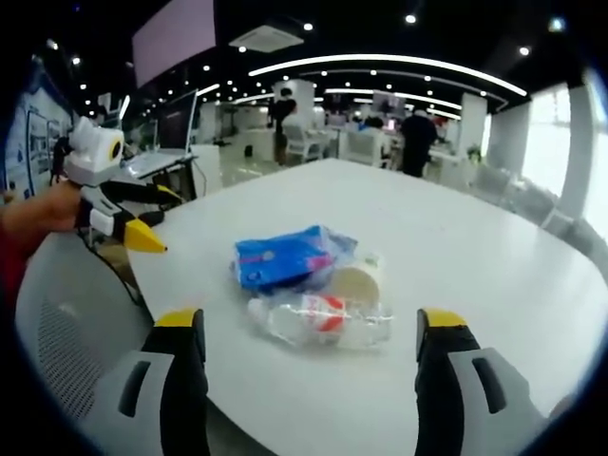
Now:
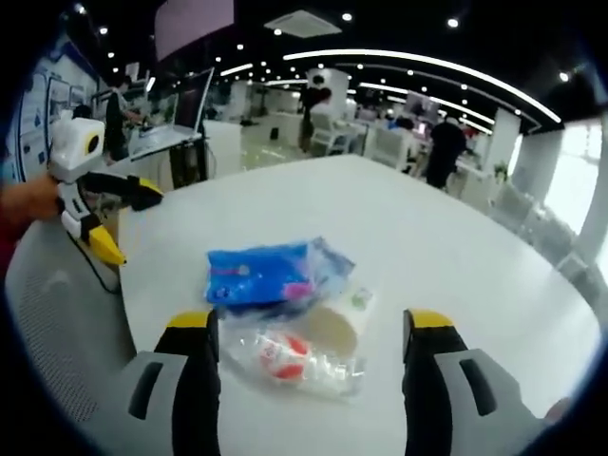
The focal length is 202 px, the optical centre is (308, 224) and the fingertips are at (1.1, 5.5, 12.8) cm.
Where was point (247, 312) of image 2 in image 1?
[277, 291]
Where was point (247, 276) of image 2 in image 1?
[271, 261]
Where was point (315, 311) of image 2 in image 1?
[337, 274]
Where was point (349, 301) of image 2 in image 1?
[363, 262]
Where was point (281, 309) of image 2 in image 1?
[304, 285]
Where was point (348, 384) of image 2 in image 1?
[379, 331]
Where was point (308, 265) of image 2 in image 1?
[322, 242]
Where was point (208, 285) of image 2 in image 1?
[238, 272]
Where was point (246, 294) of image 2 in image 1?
[276, 273]
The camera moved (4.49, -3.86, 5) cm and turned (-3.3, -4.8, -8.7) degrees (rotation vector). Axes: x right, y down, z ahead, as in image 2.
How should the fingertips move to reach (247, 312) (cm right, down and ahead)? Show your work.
Match in image 1: (277, 291)
Lens distortion: too large to triangulate
Depth by eye ≈ 22.9 cm
Right of the camera ≈ -7.7 cm
Down from the camera ≈ 11.1 cm
From the fingertips = (right, down, depth) − fingertips = (-7.7, 11.1, 22.9) − (1.1, 5.5, 12.8) = (-8.8, 5.6, 10.1) cm
Between the fingers? no
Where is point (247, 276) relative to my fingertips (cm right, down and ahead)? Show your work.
Match in image 1: (271, 261)
Lens distortion: too large to triangulate
Depth by eye ≈ 24.0 cm
Right of the camera ≈ -7.7 cm
Down from the camera ≈ 6.6 cm
From the fingertips = (right, down, depth) − fingertips = (-7.7, 6.6, 24.0) − (1.1, 5.5, 12.8) = (-8.8, 1.1, 11.2) cm
Between the fingers? no
